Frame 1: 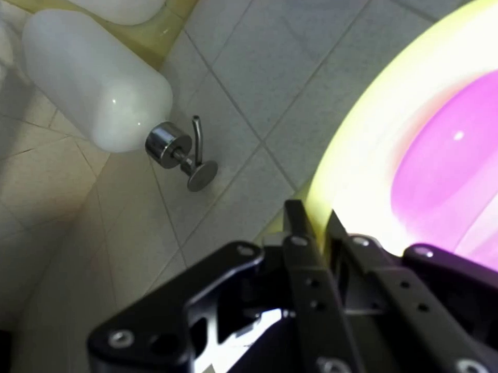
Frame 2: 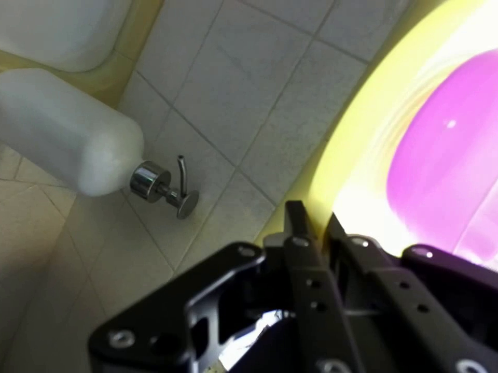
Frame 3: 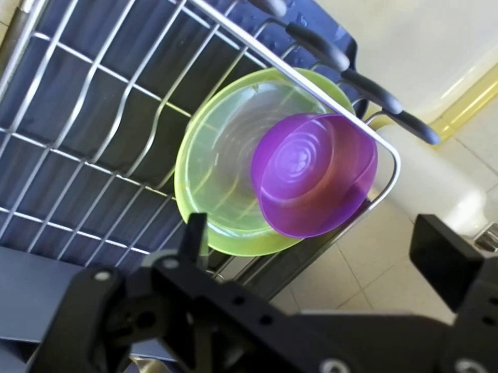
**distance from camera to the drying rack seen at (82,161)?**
13.2 inches

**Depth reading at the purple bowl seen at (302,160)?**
14.9 inches

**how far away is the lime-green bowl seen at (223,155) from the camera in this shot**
13.9 inches

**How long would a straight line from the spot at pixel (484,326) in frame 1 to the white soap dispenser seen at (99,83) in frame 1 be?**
10.2 inches

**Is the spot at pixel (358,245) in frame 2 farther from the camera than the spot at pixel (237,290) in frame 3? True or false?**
true

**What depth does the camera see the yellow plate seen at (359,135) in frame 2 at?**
5.1 inches

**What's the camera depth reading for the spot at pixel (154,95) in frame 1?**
11.1 inches

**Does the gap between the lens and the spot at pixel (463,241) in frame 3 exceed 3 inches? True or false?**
true

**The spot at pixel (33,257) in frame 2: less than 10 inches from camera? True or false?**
false

